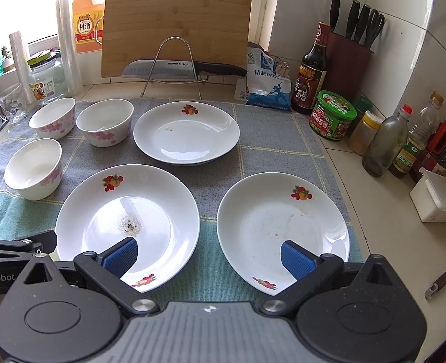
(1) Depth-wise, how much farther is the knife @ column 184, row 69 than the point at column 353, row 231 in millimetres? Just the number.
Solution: 162
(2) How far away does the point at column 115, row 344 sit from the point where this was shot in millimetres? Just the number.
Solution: 36
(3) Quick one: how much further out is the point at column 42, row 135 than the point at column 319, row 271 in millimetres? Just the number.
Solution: 249
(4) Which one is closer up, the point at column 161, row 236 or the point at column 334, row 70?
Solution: point at column 161, row 236
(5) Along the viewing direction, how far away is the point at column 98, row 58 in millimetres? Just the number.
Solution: 486
